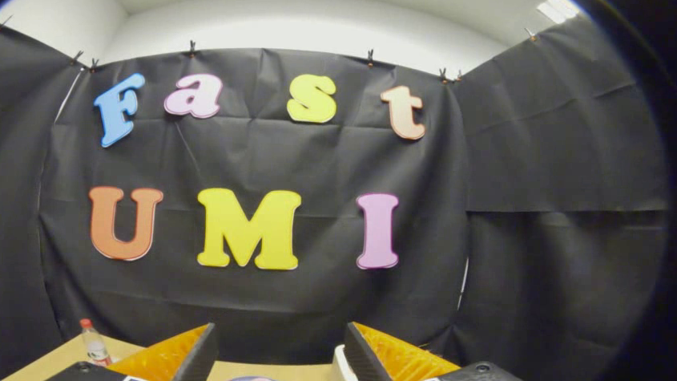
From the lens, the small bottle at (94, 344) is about 0.30 metres away.
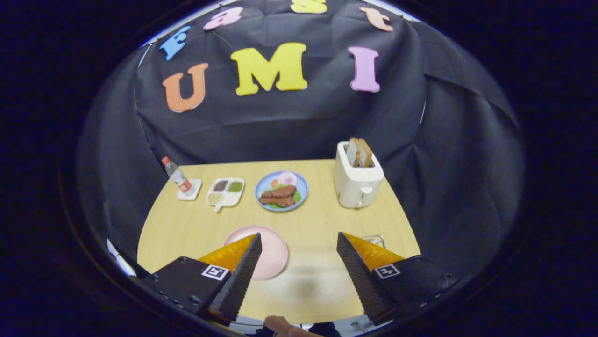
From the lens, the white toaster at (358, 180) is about 0.41 metres away.
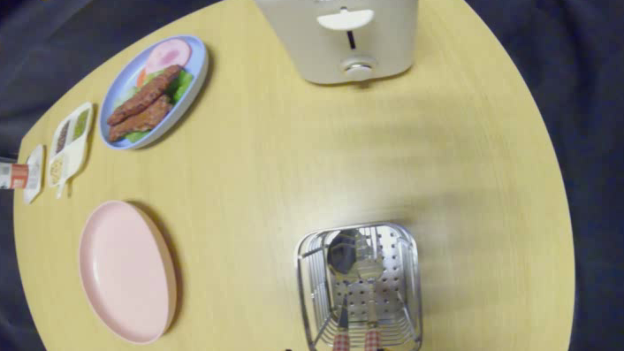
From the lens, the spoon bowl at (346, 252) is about 0.24 metres away.
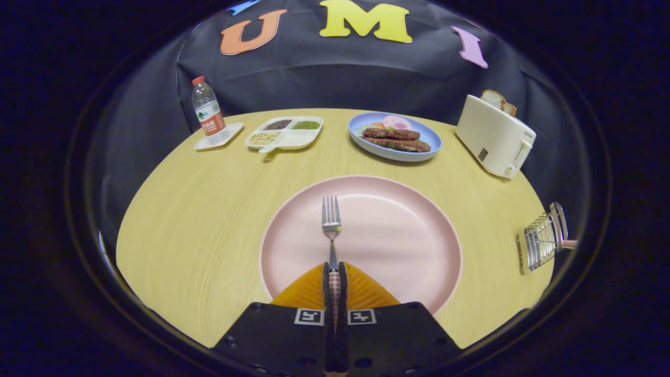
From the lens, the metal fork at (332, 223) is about 0.18 metres away.
